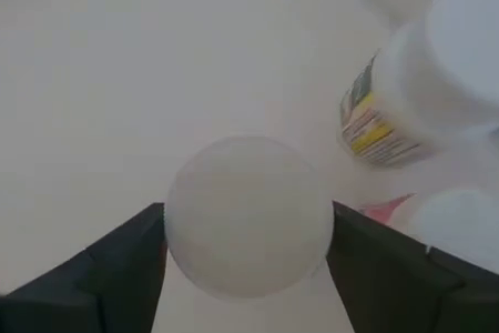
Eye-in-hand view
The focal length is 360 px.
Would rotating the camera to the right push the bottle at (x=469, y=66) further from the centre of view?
no
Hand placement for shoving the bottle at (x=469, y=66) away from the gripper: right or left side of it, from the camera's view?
left
